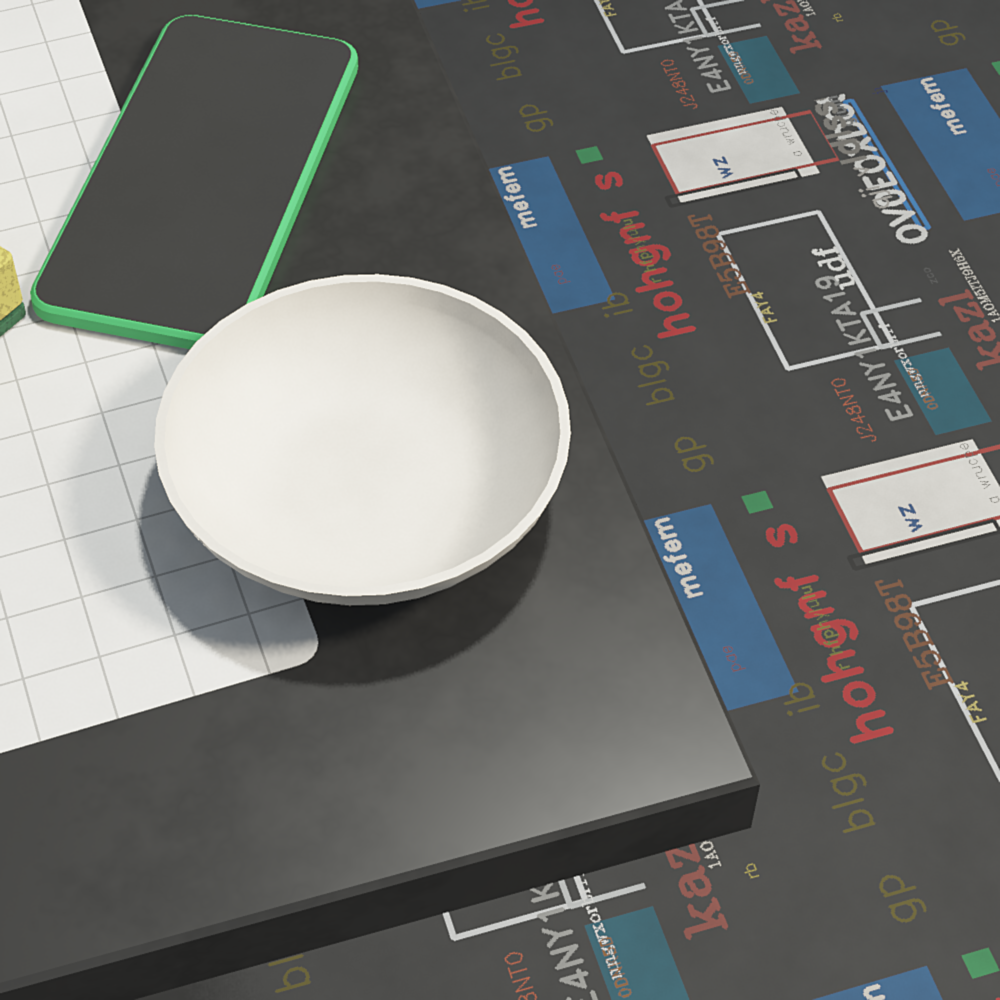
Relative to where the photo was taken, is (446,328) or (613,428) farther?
(613,428)

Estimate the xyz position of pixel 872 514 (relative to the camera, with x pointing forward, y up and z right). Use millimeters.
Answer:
(1609, -11, 280)

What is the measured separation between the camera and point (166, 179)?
2.472 feet

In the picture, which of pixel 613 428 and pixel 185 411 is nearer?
pixel 185 411

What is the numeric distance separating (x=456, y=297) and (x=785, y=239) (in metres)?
1.134

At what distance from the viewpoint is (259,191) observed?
0.750 m

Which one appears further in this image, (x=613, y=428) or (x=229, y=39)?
(x=613, y=428)

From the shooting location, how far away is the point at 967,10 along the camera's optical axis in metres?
1.964

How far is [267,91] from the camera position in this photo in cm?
78.2

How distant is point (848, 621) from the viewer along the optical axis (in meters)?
1.550

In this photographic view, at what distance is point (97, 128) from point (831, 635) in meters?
0.884

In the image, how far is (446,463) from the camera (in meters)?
0.682

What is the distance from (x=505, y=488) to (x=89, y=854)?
0.558ft

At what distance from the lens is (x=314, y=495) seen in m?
0.674

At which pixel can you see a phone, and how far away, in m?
(196, 181), 0.753 m

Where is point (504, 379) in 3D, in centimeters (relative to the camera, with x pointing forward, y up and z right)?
(68.6, 3.9, 0.1)

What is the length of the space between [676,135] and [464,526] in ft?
4.090

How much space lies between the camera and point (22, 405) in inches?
27.58
